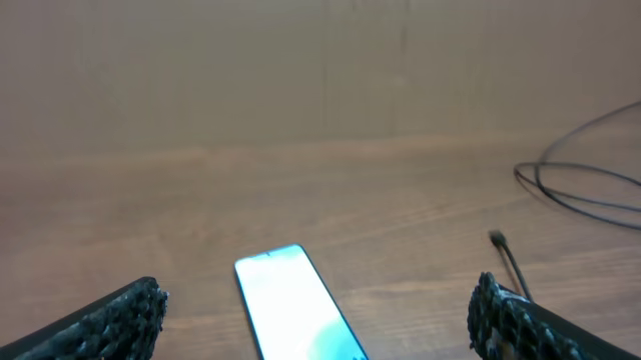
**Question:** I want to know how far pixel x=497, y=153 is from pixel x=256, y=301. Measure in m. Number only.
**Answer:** 0.52

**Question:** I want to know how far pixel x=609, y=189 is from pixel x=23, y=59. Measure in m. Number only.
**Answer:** 0.91

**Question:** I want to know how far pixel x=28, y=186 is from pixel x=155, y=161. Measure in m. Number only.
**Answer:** 0.17

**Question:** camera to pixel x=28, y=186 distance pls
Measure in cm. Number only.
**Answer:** 47

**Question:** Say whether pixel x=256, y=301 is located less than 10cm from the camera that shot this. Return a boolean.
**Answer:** False

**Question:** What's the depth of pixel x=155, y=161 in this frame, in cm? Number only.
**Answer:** 54

